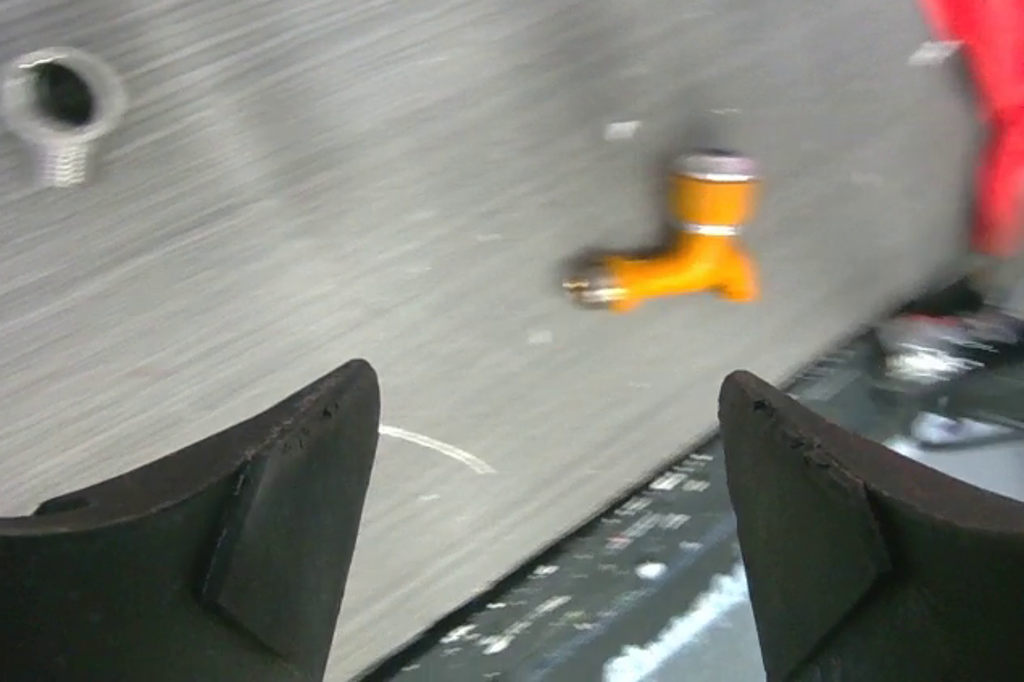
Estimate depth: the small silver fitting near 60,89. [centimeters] 22.4 centimeters
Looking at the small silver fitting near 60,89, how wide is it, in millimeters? 35 millimeters
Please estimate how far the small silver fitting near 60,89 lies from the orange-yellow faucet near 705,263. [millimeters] 270 millimeters
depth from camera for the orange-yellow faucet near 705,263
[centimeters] 34.6 centimeters
